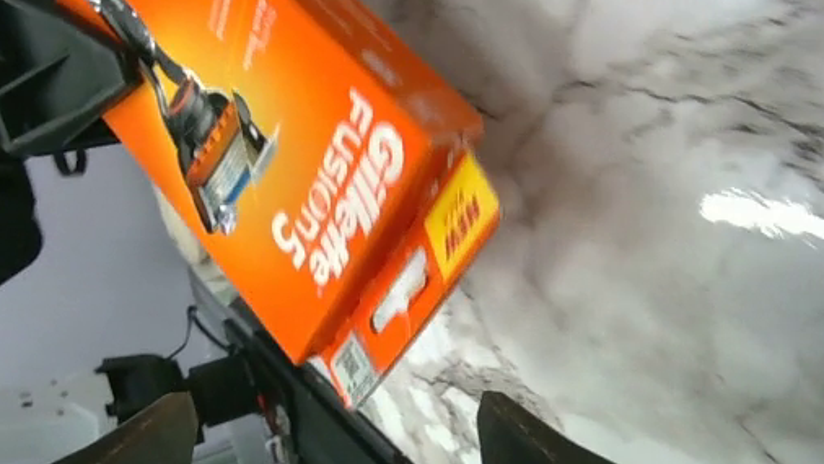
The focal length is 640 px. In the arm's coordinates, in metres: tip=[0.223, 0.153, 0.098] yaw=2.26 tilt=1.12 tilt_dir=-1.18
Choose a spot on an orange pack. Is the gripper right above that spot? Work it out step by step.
Orange pack: at (297, 134)
Spot straight below the gripper: (618, 306)
Error right in the image: about -0.066 m
Error up in the image: about 0.041 m
Image right, in the arm's axes = (cos(yaw), sin(yaw)) = (cos(2.26), sin(2.26)) = (-0.636, 0.772)
Image up, in the arm's axes = (-sin(yaw), cos(yaw)) = (-0.772, -0.636)
Move = error right * image right + error up * image up = -0.066 * (-0.636, 0.772) + 0.041 * (-0.772, -0.636) = (0.010, -0.077) m
New position = tip + move = (0.223, 0.153) + (0.010, -0.077) = (0.233, 0.076) m
Length of the move = sqrt(0.010^2 + (-0.077)^2) = 0.078 m
Lined up (within 0.02 m)? 0.078 >= 0.02, so no
